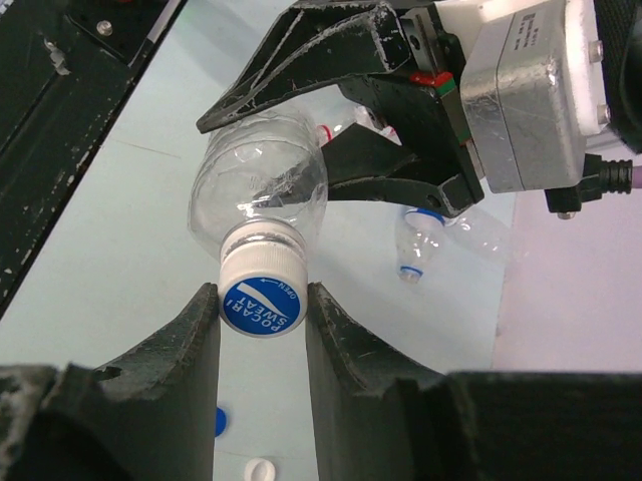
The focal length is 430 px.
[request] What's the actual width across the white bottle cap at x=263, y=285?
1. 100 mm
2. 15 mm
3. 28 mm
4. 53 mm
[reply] 3. 28 mm
